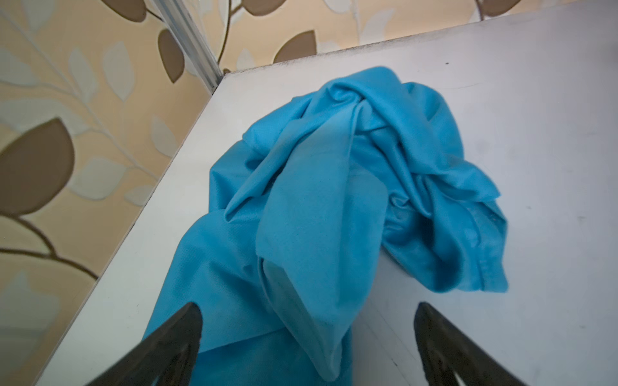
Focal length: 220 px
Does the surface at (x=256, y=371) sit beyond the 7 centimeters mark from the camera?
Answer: Yes.
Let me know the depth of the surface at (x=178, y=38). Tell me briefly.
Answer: About 41.7 centimeters.
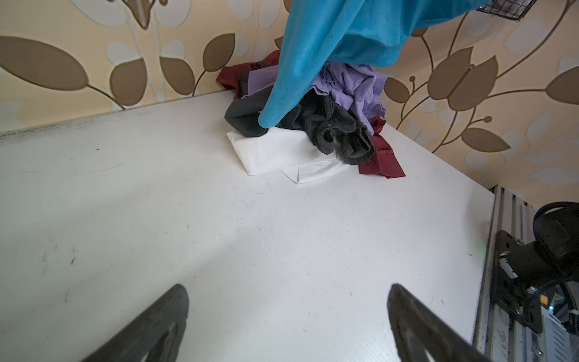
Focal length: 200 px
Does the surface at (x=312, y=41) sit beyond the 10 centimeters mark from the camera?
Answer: Yes.
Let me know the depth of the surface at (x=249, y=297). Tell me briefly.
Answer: About 26.0 centimeters.
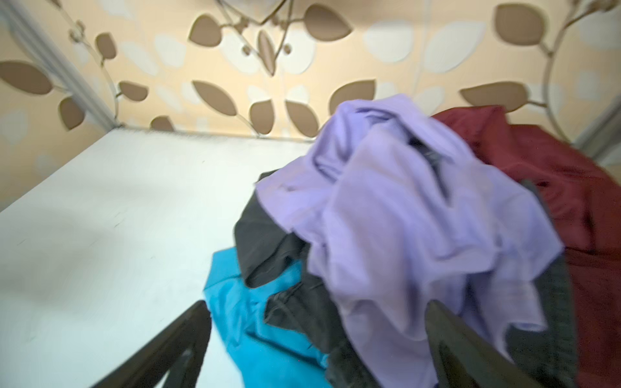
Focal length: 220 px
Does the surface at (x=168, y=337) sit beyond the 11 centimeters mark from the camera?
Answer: No.
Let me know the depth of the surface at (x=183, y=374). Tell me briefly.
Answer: About 7.6 centimeters.
